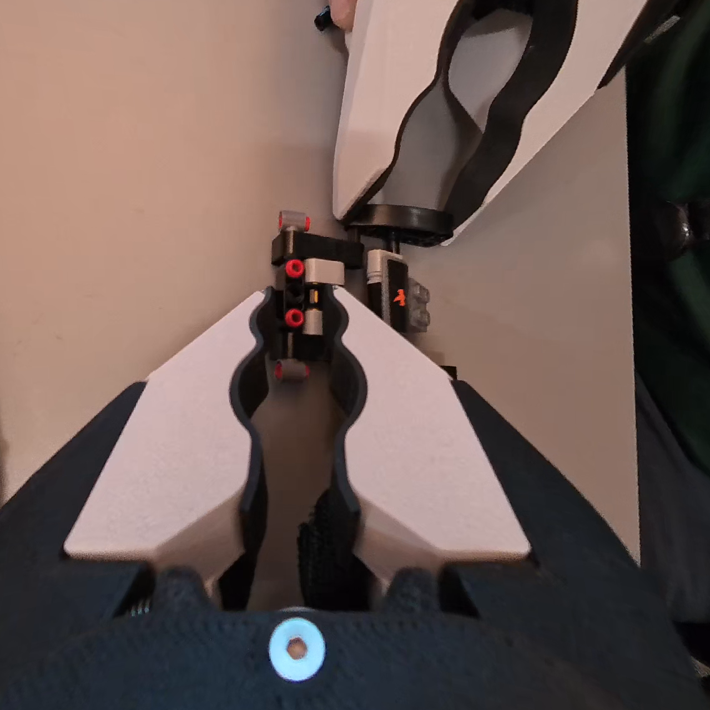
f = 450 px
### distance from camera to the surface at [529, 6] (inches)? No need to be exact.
6 in

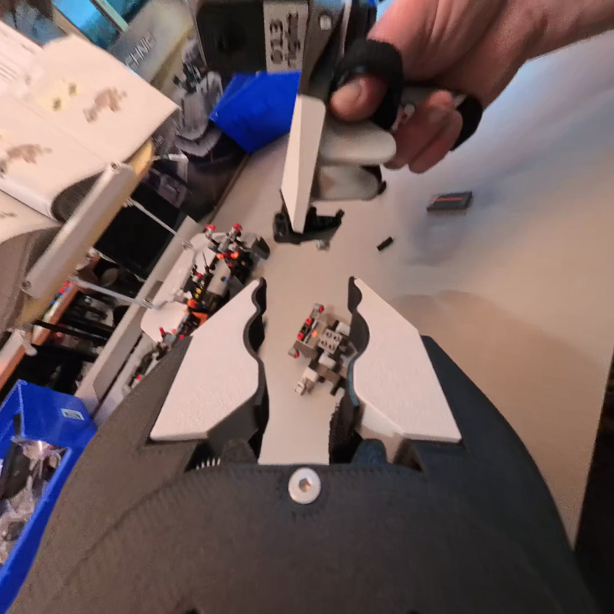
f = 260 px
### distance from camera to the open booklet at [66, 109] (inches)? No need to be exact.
14 in

